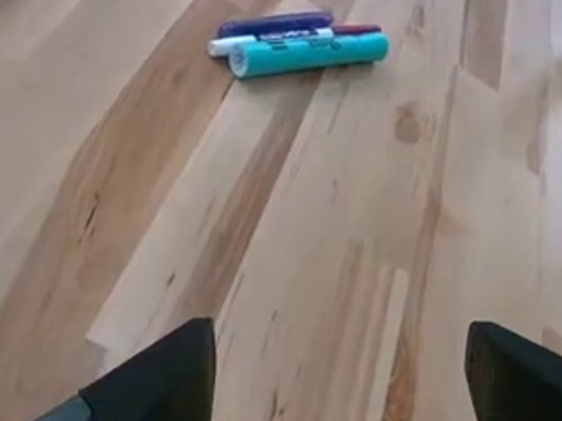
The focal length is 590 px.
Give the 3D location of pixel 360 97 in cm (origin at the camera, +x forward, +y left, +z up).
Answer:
(38.1, -5.1, 7.2)

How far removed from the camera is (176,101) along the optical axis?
1.017 feet

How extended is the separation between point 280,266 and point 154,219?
63 millimetres

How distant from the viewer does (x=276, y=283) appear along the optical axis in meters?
0.28

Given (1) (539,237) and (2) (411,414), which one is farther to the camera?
(1) (539,237)

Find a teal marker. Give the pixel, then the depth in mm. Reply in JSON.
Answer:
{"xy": [312, 51], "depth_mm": 359}

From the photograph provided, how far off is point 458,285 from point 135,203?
0.18m

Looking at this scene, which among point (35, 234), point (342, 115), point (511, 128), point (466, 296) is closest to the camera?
point (35, 234)

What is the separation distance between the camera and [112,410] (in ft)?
0.22

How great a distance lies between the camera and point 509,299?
34.7 cm

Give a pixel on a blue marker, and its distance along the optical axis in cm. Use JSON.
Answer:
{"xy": [278, 28], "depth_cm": 36.5}

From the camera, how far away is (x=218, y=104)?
0.32m

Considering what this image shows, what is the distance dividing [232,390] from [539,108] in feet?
1.22

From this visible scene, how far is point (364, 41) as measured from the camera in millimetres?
386

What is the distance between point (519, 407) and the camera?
85mm

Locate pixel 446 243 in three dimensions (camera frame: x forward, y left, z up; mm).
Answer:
(348, -98, -20)

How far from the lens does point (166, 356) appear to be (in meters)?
0.09

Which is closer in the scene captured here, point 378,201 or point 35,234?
point 35,234

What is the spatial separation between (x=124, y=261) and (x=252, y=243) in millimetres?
63
